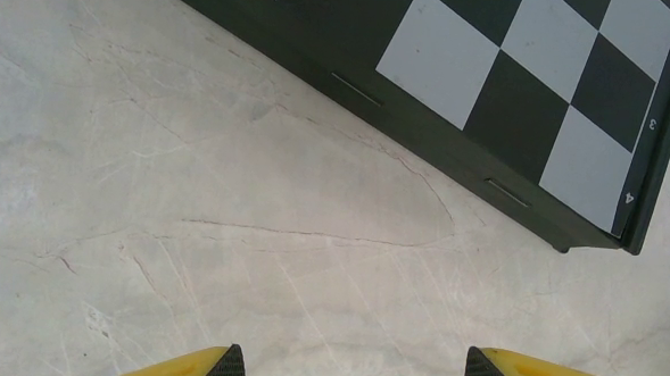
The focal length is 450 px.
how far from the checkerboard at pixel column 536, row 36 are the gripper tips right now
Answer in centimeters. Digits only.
15.7
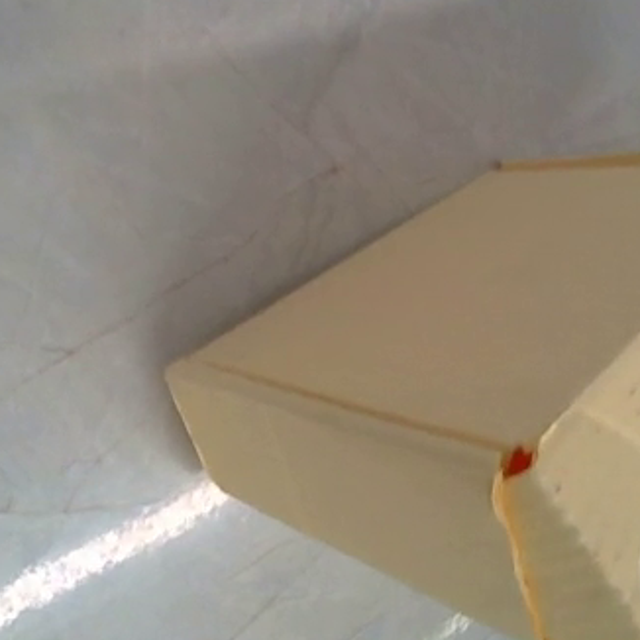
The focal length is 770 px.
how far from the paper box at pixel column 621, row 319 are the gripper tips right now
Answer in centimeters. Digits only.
8.4
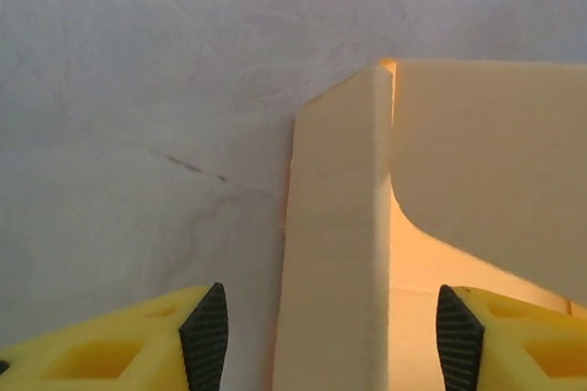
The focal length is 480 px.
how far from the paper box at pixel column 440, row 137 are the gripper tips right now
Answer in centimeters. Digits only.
4.1
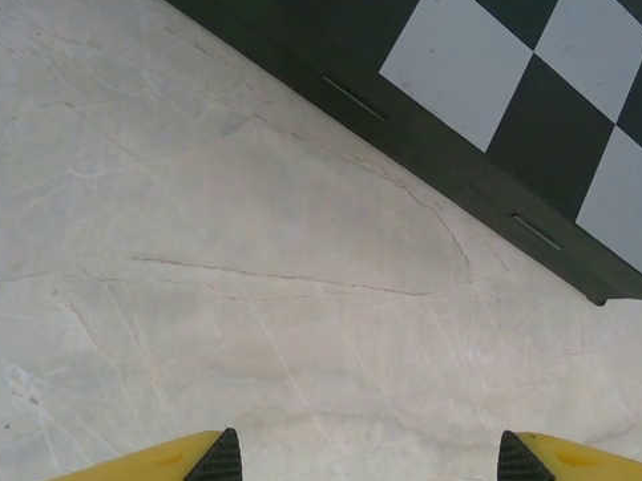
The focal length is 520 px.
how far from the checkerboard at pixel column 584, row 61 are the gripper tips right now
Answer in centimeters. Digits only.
14.9
